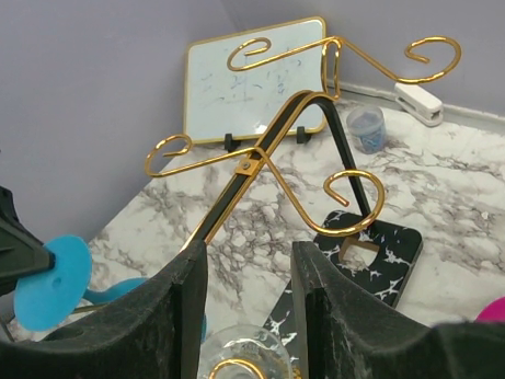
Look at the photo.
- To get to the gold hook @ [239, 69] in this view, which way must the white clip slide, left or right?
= left
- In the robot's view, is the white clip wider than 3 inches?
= No.
